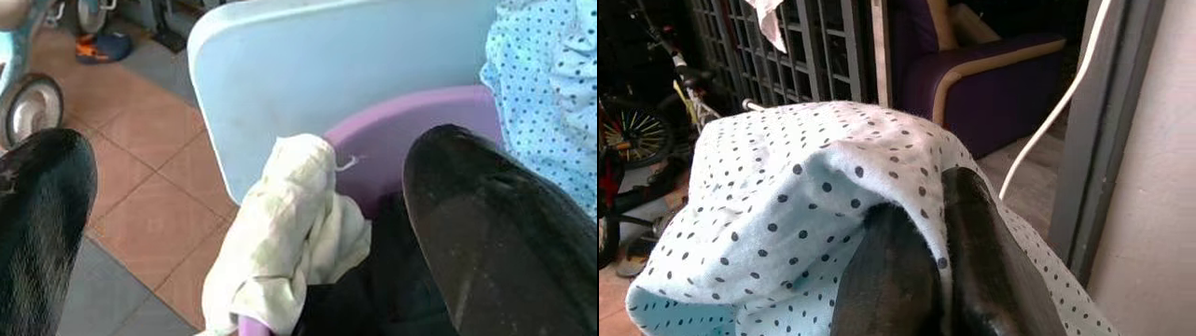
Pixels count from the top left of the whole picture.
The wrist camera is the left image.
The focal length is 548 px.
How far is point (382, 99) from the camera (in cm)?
41.5
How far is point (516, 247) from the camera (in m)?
0.067
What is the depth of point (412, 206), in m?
0.098
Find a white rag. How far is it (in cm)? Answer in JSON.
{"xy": [288, 231], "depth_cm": 31.2}
